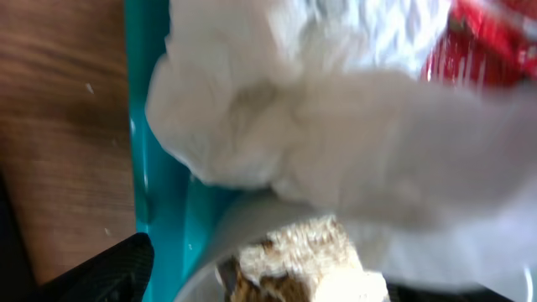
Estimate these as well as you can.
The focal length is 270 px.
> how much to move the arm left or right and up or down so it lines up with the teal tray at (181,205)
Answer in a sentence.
The offset is 3.7 cm to the left and 0.0 cm up.
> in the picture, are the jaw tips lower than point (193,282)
No.
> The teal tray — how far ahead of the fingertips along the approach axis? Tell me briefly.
Around 2.3 cm to go.
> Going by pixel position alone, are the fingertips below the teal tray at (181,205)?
Yes.
